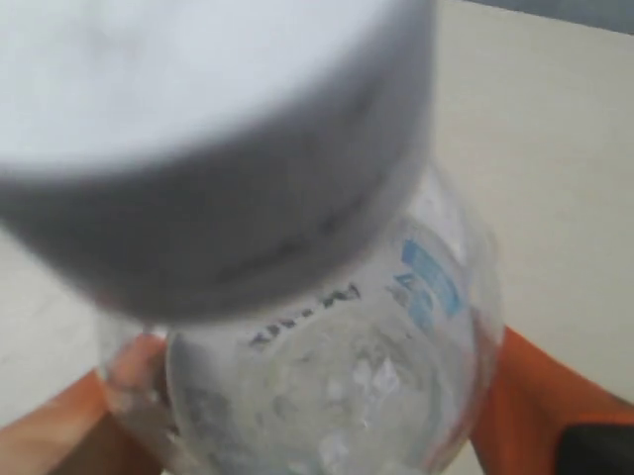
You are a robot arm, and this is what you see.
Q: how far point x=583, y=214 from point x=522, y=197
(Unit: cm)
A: 4
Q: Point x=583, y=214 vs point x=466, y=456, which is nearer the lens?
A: point x=466, y=456
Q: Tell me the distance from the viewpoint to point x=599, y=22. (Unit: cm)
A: 53
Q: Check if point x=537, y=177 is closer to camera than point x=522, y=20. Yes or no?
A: Yes.
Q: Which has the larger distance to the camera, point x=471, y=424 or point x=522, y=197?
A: point x=522, y=197
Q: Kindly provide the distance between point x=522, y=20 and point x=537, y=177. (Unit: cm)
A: 20
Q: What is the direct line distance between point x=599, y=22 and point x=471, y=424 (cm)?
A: 57
